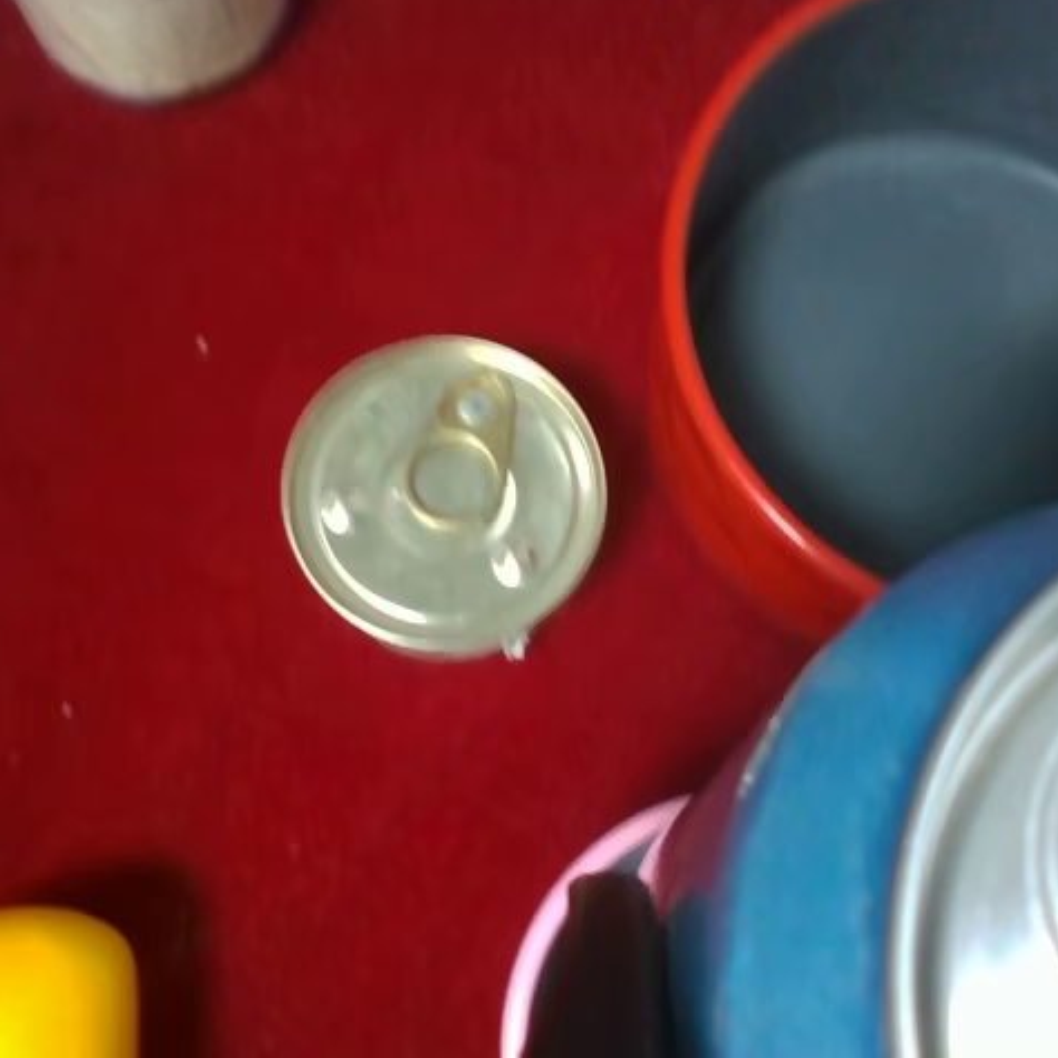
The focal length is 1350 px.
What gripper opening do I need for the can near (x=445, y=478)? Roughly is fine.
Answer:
Something like 0.07 meters.
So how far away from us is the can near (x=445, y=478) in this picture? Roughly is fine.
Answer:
Maybe 0.28 meters.
